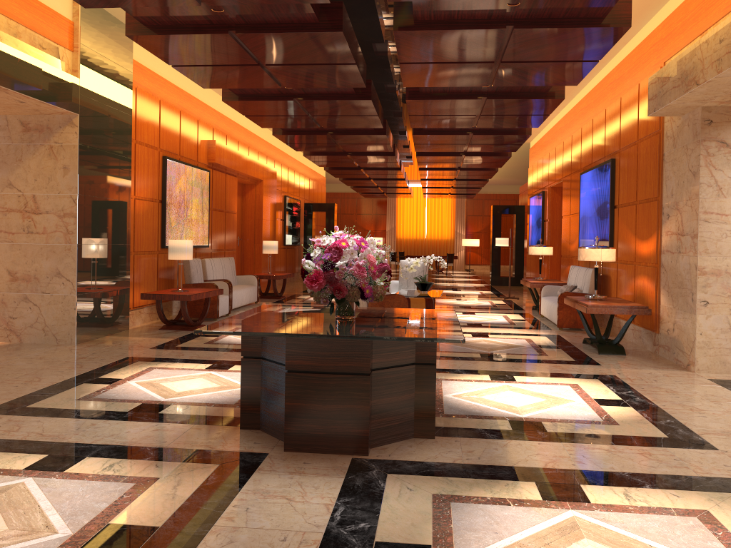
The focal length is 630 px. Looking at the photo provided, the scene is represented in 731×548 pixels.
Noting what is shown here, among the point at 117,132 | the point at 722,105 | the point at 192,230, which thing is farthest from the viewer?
the point at 192,230

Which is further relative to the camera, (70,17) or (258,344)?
(70,17)

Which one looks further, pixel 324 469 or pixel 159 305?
pixel 159 305

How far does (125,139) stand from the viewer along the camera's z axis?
8.62 metres

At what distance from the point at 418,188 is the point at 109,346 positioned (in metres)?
24.8

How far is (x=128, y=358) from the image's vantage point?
22.1 ft

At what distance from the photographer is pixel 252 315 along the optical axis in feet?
14.8

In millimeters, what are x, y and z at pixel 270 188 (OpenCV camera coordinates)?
(-2410, -1518, 15998)

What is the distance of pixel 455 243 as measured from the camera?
102 ft

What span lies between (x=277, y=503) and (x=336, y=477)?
0.45 metres

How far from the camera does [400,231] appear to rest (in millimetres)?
31378

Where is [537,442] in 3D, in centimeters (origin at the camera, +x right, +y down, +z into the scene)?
(112, 126, 412)

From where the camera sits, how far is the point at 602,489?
3341mm

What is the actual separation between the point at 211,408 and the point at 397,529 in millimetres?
2373

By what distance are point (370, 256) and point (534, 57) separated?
3.65 m

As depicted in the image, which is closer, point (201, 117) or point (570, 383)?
point (570, 383)

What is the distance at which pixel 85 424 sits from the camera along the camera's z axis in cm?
433

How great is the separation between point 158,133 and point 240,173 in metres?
4.12

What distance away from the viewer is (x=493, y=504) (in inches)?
123

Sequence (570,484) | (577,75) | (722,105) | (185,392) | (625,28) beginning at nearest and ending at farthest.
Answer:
(570,484) → (185,392) → (625,28) → (722,105) → (577,75)

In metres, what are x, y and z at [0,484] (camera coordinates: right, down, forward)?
(-1.89, 1.22, 3.27)

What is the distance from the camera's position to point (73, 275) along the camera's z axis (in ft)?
24.7

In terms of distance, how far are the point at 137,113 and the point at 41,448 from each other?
6.25 m
